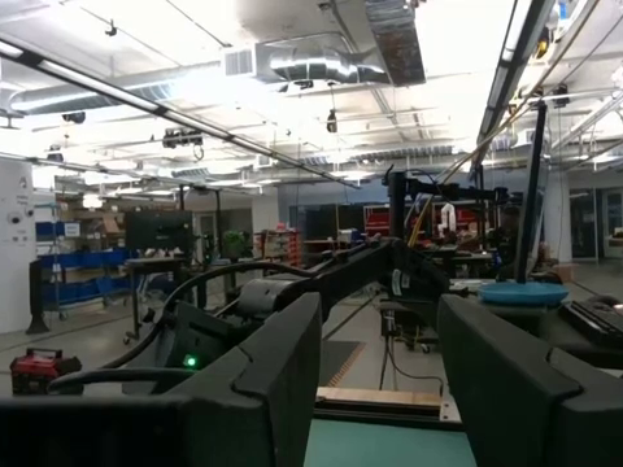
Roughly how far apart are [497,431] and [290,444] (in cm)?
3.7

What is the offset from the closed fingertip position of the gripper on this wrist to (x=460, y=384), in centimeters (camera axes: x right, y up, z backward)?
(1.4, -1.2, 2.0)

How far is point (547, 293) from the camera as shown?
1373 mm

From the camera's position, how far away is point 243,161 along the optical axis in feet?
20.892

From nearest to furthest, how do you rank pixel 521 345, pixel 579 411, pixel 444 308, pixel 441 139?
1. pixel 579 411
2. pixel 521 345
3. pixel 444 308
4. pixel 441 139

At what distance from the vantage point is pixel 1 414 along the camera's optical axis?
0.120ft

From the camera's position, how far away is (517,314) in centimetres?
141.4

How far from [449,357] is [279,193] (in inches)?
249.02

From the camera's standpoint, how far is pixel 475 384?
3.18 inches

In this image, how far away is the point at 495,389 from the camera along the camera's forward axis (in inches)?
2.87

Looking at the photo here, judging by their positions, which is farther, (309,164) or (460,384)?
(309,164)

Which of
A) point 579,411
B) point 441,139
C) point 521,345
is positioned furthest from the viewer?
point 441,139

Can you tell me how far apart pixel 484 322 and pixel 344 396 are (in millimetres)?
1127

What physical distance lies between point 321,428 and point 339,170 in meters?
5.434

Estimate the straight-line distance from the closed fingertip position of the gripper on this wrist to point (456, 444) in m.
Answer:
0.881

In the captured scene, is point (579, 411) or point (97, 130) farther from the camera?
point (97, 130)

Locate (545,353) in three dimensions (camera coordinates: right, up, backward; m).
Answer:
(0.040, -0.021, -0.069)

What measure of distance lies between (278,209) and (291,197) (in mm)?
263

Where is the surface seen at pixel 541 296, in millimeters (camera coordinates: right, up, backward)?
(788, -215, -1372)

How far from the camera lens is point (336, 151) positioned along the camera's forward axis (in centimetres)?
611.9

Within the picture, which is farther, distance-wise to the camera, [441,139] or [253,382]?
[441,139]

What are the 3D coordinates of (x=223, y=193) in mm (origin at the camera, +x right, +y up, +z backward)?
(-1304, 595, -6463)

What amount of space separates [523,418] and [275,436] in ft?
0.128

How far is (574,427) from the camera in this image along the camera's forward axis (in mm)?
51

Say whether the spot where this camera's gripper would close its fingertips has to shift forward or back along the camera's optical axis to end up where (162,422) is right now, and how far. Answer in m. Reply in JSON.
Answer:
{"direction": "back", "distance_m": 0.072}

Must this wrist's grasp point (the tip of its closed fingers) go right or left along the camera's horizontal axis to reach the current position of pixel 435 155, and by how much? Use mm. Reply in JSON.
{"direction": "right", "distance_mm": 1792}

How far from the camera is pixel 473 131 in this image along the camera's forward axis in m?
5.832
